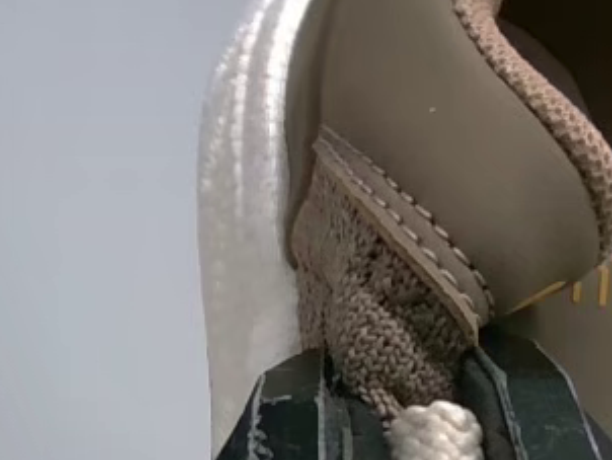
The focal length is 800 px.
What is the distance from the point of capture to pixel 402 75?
0.285 ft

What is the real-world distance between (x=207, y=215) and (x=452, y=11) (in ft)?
0.176

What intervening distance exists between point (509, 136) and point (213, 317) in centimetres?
5.7

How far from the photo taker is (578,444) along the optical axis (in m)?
0.066

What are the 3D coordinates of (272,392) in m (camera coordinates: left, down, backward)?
(0.003, 0.015, -0.074)

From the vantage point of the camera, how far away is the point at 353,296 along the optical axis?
0.082 m

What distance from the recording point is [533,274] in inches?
3.20

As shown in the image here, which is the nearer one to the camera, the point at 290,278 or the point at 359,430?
the point at 359,430

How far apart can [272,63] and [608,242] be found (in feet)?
0.190

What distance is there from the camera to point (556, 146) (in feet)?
0.262

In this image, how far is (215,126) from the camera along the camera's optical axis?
0.415 ft

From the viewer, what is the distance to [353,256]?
0.083 m

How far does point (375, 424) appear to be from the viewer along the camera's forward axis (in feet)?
0.243

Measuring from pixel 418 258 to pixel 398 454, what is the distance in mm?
20

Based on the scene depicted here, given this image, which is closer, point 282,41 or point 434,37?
point 434,37

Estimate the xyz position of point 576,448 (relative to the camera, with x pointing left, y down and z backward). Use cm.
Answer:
(-2.3, 1.8, -6.5)

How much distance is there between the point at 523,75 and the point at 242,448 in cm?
4.7

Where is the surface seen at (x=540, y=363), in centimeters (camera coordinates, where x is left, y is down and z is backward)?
(-2.3, 1.3, -7.6)

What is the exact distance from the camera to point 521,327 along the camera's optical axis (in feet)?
0.287
